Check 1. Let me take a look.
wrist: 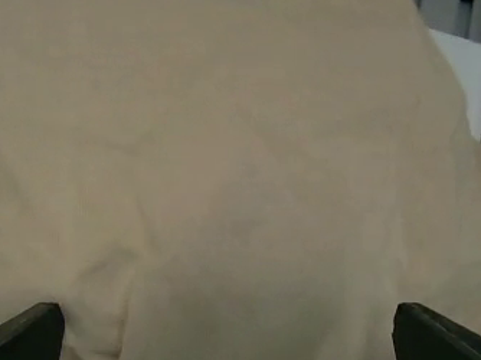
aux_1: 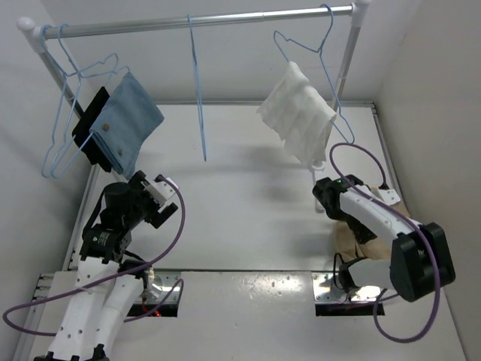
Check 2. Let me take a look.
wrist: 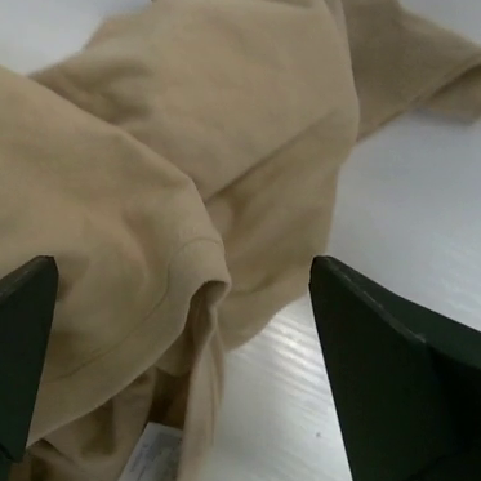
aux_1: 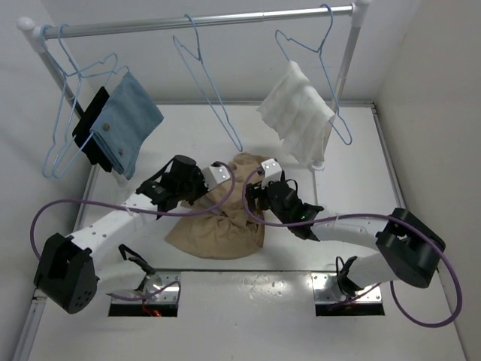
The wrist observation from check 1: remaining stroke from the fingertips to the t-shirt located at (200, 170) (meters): 0.041
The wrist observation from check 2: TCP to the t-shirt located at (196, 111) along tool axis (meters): 0.067
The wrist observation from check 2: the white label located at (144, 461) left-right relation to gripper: left
